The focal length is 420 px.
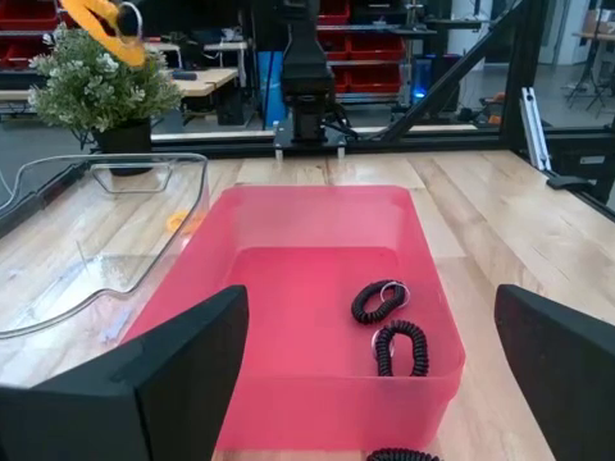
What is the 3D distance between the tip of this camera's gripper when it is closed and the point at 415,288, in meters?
0.237

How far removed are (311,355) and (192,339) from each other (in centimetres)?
24.6

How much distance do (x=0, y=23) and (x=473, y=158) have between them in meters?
4.343

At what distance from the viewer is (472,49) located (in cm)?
68.9

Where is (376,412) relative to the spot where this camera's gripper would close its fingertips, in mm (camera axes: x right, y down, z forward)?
(20, 81, 118)

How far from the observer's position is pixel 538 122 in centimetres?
66.6

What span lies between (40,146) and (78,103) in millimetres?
3202

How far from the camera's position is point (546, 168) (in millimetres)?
632

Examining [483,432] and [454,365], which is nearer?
[454,365]

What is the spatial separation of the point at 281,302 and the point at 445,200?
0.983 feet

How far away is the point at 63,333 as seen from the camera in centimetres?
35.4

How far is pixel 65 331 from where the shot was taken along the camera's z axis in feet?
1.170

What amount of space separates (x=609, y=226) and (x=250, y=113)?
3104 mm

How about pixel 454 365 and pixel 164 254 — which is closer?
pixel 454 365

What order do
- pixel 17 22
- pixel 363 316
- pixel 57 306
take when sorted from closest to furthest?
1. pixel 363 316
2. pixel 57 306
3. pixel 17 22

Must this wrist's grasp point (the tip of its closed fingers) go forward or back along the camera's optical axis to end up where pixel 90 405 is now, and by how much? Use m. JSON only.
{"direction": "back", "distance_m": 0.058}

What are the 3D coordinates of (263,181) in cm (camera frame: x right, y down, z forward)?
(-6.8, -7.7, 65.6)

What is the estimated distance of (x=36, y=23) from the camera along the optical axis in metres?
3.661

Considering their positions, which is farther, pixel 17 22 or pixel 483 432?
pixel 17 22

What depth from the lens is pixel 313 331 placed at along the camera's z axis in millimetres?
333

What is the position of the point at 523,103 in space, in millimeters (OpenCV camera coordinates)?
(371, -219, 686)

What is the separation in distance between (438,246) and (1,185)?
11.306 feet

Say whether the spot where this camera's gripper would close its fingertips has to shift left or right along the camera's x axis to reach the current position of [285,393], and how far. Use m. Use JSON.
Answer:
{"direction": "left", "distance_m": 0.030}

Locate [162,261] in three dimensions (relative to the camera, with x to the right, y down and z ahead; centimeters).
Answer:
(-15.3, 3.3, 45.1)

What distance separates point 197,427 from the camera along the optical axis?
0.079 m

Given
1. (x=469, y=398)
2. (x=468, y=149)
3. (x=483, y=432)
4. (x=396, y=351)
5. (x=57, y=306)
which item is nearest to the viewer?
(x=483, y=432)

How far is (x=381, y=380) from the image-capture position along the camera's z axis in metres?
0.210
